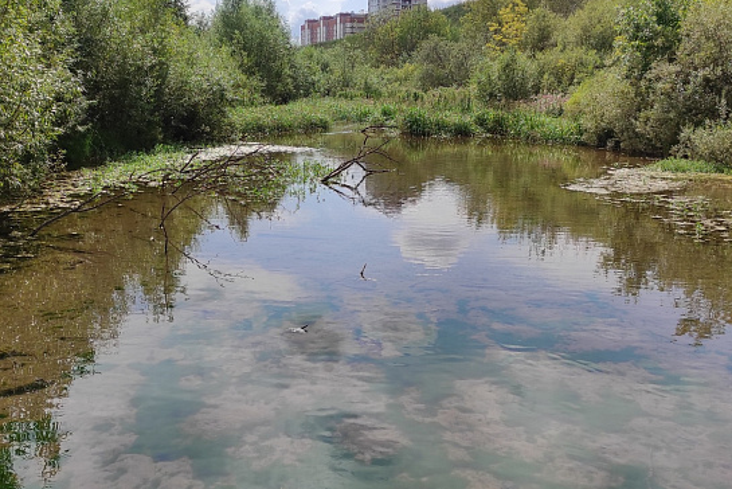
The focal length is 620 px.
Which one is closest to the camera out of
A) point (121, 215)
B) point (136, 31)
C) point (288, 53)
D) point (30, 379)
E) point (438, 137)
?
point (30, 379)

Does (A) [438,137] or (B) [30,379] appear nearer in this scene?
(B) [30,379]

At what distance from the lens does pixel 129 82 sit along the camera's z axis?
18.9 metres

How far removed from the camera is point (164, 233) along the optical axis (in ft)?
32.5

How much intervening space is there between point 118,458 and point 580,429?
130 inches

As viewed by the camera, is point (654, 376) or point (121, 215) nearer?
point (654, 376)

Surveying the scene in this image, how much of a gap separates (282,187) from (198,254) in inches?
256

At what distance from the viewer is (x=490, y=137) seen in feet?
102

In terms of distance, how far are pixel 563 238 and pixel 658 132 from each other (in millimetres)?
13039

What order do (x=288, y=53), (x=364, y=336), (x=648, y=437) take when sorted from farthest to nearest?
(x=288, y=53)
(x=364, y=336)
(x=648, y=437)

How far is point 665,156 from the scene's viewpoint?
21.8m

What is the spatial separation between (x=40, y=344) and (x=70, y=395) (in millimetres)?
1239

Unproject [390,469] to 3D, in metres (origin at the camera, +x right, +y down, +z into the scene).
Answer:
(0.16, 1.51, 4.12)

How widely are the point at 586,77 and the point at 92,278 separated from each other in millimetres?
32824

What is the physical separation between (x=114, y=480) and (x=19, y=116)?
722 cm

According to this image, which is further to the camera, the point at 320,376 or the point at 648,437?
the point at 320,376

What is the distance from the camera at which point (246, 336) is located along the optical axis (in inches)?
249

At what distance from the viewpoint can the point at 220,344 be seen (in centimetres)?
610

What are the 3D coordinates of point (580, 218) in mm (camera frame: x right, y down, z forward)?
(4359, -531, 12400)

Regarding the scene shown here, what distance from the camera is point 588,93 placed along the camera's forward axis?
2646 cm

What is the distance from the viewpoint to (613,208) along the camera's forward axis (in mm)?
13195

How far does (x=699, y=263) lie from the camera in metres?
8.87

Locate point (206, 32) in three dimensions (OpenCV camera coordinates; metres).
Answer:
(-10.50, -13.92, 41.19)
